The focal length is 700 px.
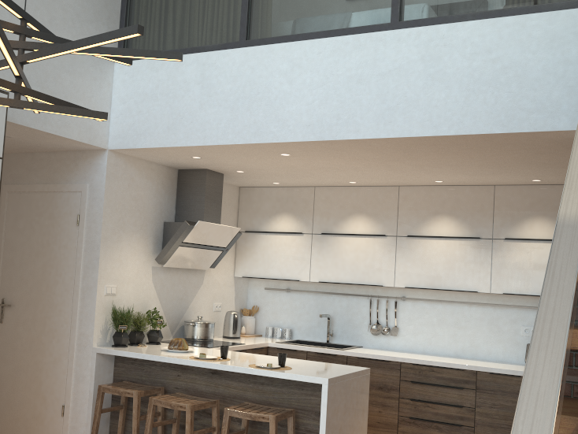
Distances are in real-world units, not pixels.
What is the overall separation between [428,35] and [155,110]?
6.94 ft

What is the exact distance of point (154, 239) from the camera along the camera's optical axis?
6037 millimetres

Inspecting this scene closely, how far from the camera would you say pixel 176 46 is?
534 centimetres

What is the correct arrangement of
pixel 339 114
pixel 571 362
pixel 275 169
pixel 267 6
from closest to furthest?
1. pixel 571 362
2. pixel 339 114
3. pixel 267 6
4. pixel 275 169

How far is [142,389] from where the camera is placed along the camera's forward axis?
16.6ft

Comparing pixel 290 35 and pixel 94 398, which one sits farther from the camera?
pixel 94 398

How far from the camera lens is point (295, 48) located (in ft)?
15.8

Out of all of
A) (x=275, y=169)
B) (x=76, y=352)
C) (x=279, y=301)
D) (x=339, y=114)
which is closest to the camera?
(x=339, y=114)

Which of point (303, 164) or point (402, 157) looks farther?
point (303, 164)

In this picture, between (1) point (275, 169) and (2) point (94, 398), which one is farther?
(1) point (275, 169)

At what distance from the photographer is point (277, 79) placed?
16.0 feet

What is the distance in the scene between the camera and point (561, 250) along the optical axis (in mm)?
626

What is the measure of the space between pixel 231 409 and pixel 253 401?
405 mm

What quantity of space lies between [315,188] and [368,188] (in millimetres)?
559

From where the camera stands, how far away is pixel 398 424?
6.09 metres

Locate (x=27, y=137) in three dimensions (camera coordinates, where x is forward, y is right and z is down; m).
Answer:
(5.15, -1.95, -0.59)

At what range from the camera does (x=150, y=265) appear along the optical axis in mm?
5988

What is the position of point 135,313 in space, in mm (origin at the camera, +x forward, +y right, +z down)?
(5695, -1262, 798)

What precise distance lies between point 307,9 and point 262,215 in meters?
2.74

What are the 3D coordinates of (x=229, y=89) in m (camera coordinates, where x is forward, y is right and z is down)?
(5.03, -0.43, -0.92)

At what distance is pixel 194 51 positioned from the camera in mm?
5234

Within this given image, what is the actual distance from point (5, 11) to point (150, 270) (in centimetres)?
241

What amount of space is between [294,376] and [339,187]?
267cm
